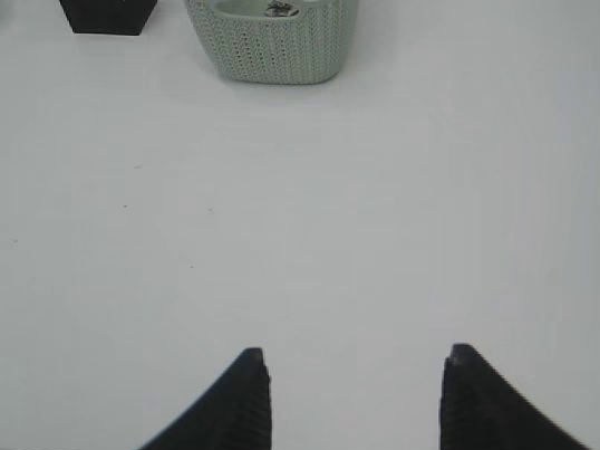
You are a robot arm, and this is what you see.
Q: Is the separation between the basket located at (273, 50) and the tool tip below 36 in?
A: yes
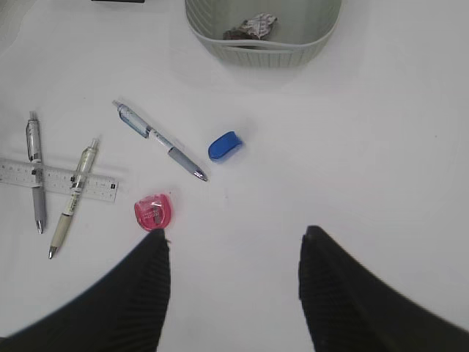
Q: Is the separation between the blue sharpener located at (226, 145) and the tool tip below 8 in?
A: no
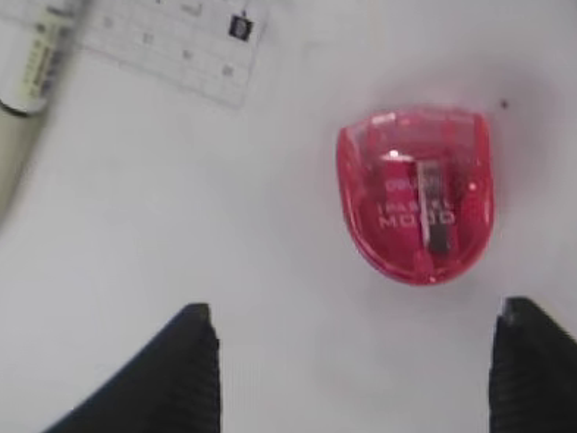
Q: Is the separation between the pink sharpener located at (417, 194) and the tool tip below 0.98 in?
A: no
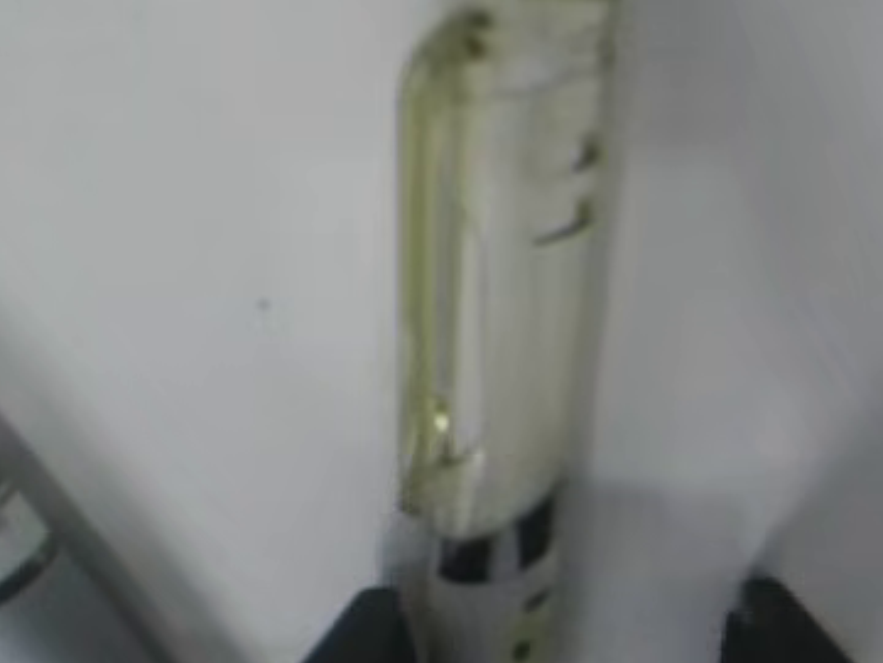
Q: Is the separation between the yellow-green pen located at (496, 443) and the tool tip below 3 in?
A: yes
